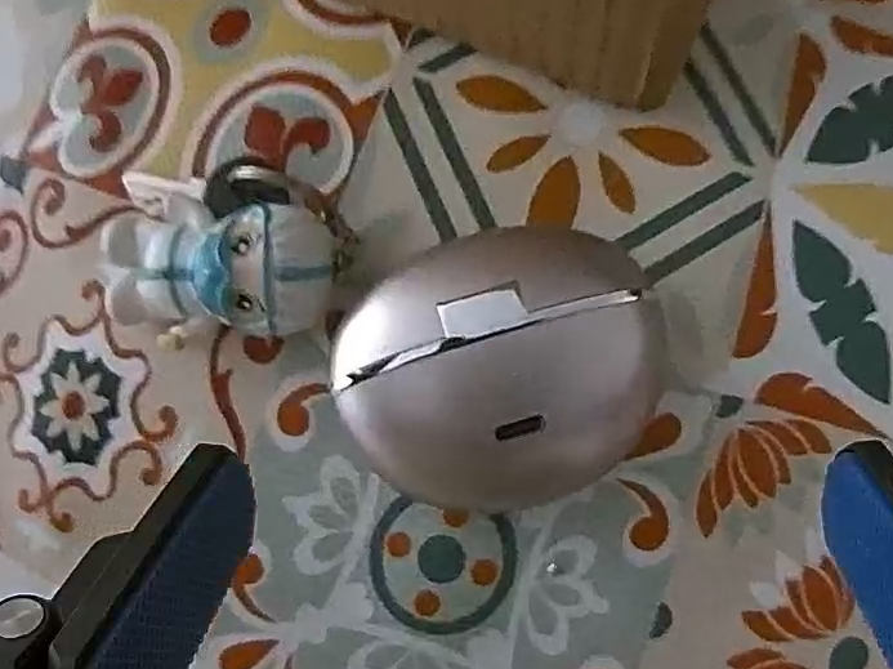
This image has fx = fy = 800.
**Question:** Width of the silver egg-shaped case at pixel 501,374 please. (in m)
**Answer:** approximately 0.062 metres

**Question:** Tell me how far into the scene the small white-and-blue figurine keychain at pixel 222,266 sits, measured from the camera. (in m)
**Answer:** approximately 0.142 metres

